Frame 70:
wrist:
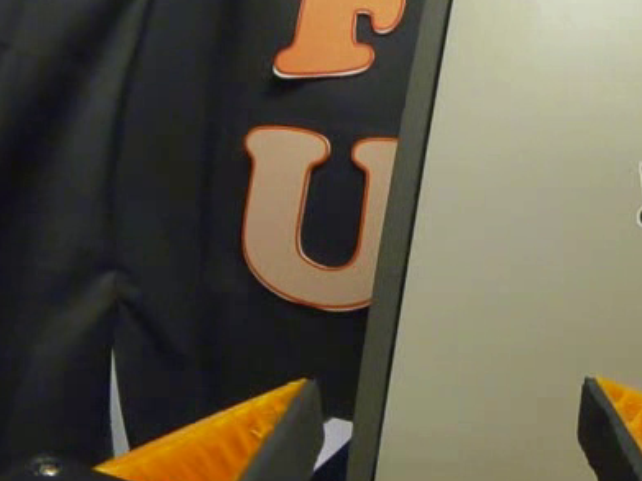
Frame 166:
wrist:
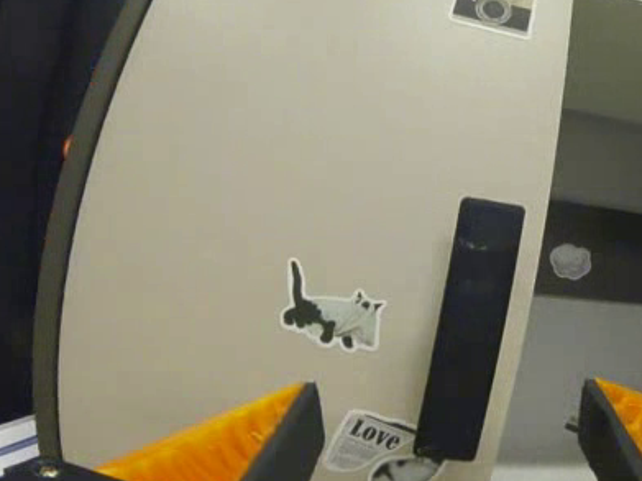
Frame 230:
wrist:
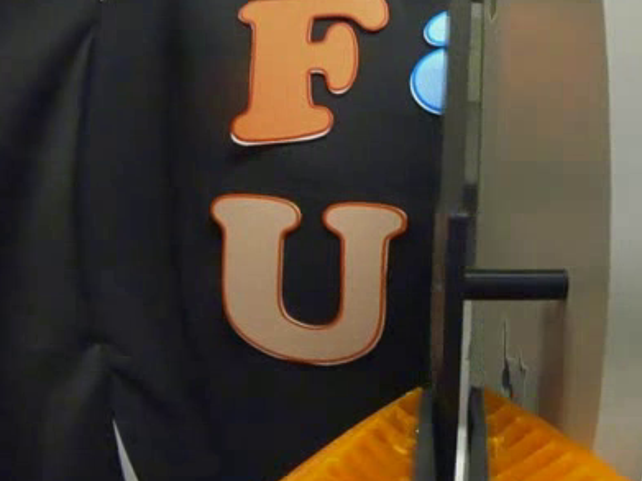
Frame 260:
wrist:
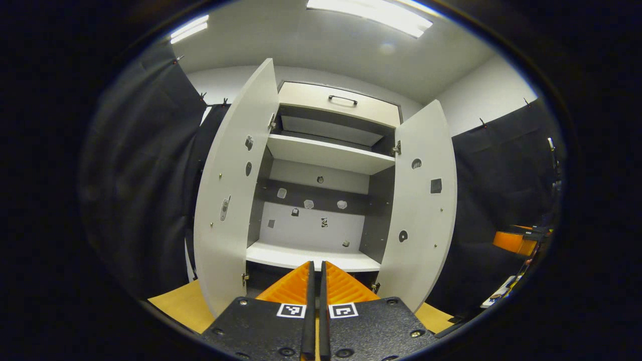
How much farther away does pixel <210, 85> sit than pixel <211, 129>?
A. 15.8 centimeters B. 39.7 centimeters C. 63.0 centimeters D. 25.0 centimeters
A.
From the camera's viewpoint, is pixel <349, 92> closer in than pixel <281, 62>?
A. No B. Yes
B.
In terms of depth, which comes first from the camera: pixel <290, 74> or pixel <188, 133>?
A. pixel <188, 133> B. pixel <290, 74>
A.
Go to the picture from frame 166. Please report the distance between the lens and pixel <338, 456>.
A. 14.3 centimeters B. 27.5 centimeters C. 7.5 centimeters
B.
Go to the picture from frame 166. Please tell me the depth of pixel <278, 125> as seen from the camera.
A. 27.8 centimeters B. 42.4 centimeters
A.
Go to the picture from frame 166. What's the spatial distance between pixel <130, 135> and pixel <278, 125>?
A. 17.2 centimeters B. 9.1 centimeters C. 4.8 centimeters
B.
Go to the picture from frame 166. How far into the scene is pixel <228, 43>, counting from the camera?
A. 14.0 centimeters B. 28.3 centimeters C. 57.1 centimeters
B.
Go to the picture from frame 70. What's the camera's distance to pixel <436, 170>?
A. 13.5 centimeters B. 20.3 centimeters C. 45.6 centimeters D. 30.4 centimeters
D.
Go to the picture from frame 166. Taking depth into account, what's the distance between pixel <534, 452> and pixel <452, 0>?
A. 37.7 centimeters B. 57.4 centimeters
B.
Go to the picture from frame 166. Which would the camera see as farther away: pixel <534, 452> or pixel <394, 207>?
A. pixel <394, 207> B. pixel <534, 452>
B.
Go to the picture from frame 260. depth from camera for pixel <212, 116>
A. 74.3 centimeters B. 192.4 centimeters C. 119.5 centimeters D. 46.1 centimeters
A.
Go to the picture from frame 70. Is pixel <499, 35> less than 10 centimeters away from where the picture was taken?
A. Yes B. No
B.
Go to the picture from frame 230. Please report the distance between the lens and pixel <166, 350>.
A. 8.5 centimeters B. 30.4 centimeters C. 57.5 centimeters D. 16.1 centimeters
B.
